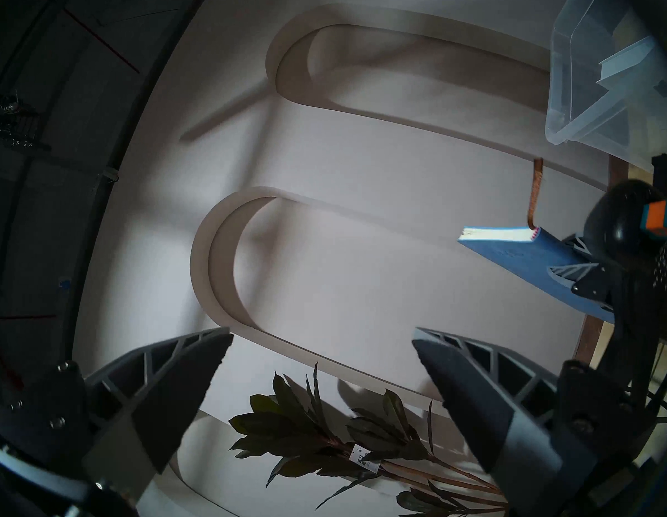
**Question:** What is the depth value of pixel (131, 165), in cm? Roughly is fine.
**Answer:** Approximately 159cm.

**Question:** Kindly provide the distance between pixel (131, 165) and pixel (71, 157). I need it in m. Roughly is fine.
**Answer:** Best guess: 1.11m.

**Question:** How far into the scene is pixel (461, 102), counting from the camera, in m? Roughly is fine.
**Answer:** Roughly 1.47m.

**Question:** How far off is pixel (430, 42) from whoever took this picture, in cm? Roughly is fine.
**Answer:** The depth is 153cm.

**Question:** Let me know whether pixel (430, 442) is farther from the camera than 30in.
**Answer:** yes

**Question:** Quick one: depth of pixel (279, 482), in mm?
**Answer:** 1451mm from the camera.

